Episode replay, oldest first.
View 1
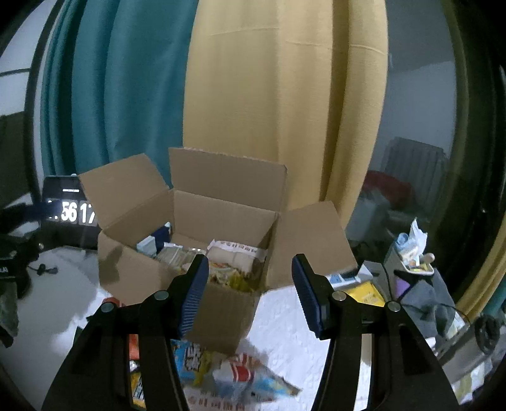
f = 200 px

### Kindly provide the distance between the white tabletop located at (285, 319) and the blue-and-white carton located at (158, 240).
About 31 centimetres

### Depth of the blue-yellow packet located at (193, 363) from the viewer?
About 19 centimetres

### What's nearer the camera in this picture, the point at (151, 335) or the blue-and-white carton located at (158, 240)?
The point at (151, 335)

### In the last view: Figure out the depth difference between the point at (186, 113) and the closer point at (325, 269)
About 15 centimetres

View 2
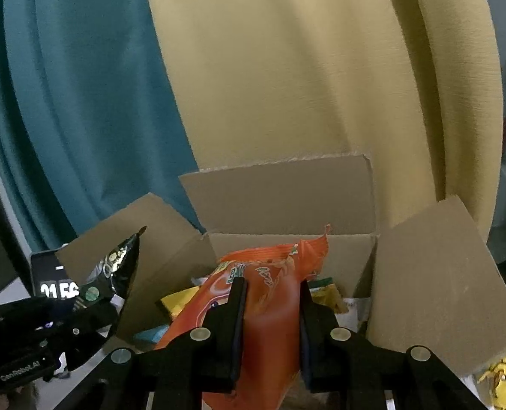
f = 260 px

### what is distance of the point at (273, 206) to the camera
About 34 centimetres

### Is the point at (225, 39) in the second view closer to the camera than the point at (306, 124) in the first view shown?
Yes

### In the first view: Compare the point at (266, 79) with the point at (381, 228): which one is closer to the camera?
The point at (266, 79)

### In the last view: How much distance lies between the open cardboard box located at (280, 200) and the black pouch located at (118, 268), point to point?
About 21 centimetres

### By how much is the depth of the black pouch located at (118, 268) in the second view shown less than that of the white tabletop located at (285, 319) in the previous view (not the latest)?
13 centimetres

